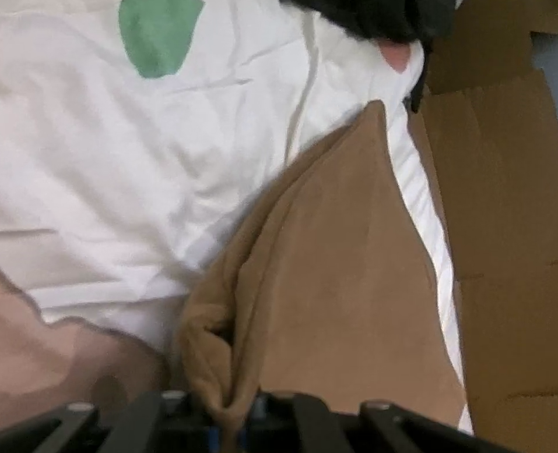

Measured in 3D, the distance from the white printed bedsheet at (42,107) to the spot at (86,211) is 47 millimetres.
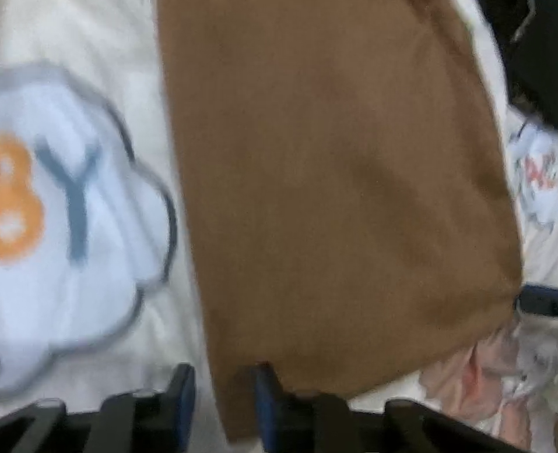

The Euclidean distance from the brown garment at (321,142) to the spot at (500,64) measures 314 millimetres.
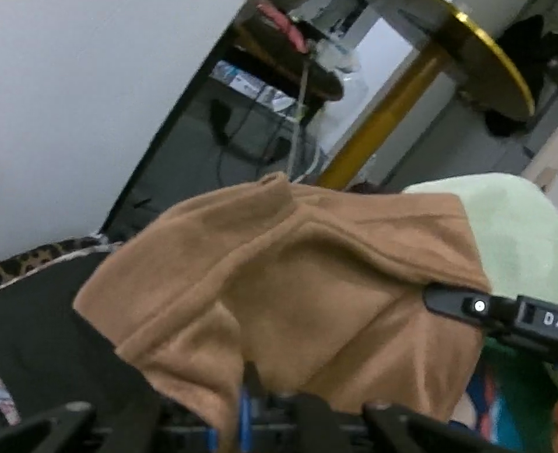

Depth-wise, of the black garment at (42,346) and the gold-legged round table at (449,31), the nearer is the black garment.
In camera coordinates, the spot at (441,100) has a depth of 2686 millimetres.
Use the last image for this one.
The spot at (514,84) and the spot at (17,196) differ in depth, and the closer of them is the spot at (17,196).
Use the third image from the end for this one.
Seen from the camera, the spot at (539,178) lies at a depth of 578 millimetres.
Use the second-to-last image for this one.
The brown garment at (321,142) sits 229 millimetres from the camera.
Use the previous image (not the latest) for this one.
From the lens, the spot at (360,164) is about 241 millimetres away.
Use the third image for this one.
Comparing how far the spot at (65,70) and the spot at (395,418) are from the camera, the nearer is the spot at (395,418).
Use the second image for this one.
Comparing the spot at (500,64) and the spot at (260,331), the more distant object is the spot at (500,64).
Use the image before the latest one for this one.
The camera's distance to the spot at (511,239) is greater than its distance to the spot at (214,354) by 142 millimetres.
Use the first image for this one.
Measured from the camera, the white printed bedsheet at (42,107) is 149 millimetres away.
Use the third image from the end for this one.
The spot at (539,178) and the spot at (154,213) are 611 millimetres apart.
